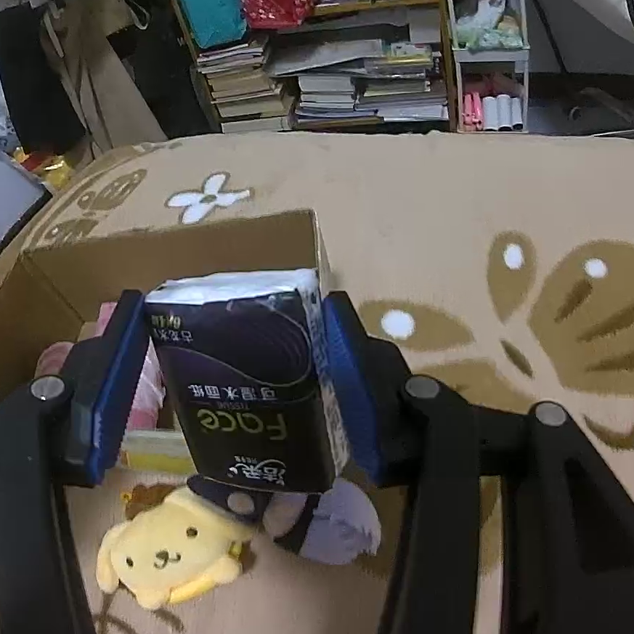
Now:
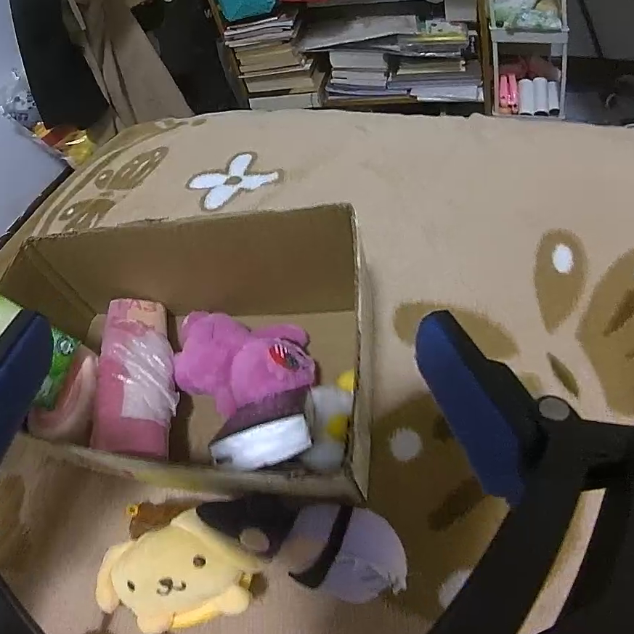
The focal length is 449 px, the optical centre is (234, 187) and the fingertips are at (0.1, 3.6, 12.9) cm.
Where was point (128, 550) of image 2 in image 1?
[125, 529]
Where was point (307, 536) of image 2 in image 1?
[287, 501]
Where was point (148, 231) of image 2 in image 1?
[136, 239]
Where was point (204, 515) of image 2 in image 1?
[194, 488]
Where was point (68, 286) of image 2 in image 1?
[60, 294]
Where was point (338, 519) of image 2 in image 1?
[313, 485]
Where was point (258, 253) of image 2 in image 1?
[232, 256]
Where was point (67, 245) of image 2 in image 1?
[60, 255]
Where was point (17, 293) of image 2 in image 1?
[13, 301]
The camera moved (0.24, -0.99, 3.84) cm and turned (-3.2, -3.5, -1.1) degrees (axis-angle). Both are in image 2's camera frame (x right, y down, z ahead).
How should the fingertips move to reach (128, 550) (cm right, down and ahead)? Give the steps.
In image 1: (125, 529)
Lens distortion: too large to triangulate
Depth ≈ 18.8 cm
Right of the camera ≈ -6.1 cm
Down from the camera ≈ 20.7 cm
Offset = (right, down, depth) - fingertips = (-6.1, 20.7, 18.8) - (0.1, 3.6, 12.9) = (-6.2, 17.1, 5.9) cm
Would the fingertips close on that exact spot? no
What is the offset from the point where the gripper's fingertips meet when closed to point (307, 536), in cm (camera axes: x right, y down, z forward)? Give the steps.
In image 1: (287, 501)
Lens distortion: too large to triangulate
Depth ≈ 15.6 cm
Right of the camera ≈ 3.3 cm
Down from the camera ≈ 15.9 cm
Offset = (right, down, depth) - fingertips = (3.3, 15.9, 15.6) - (0.1, 3.6, 12.9) = (3.2, 12.3, 2.7) cm
Would the fingertips close on that exact spot? no
